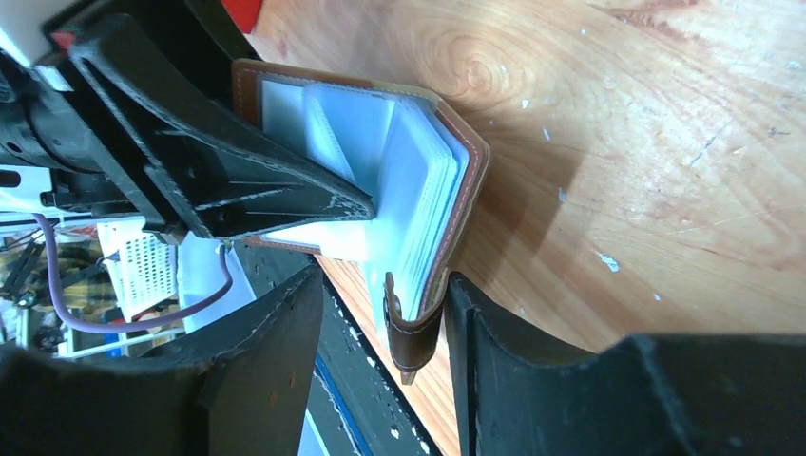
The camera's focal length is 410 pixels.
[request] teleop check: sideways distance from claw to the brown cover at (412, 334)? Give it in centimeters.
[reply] 1.1 cm right
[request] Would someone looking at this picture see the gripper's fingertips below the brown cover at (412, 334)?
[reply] no
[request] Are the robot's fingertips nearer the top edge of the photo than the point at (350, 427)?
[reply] yes
